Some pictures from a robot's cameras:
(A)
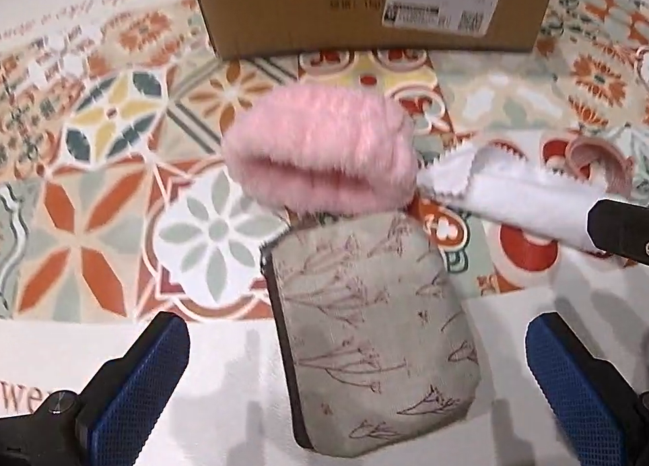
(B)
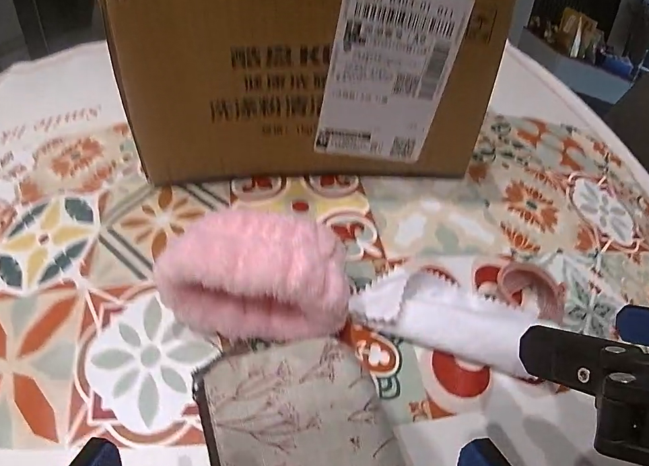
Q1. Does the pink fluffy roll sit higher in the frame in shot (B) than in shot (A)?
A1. No.

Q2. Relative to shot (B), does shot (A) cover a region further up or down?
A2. Down.

